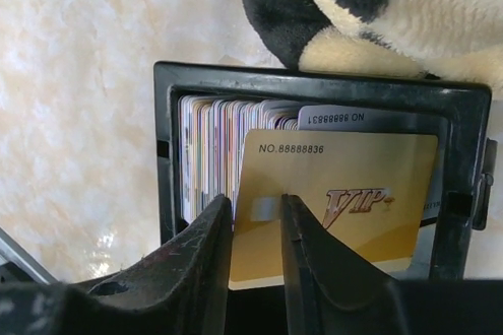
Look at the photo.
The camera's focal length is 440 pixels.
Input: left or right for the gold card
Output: Confirmed: right.
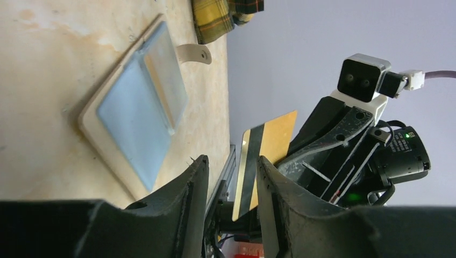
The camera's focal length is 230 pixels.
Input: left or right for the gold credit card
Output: Confirmed: right.
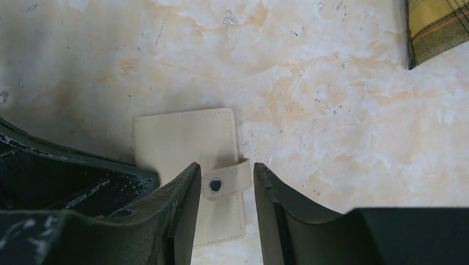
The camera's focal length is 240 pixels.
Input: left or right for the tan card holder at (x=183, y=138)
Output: Confirmed: left.
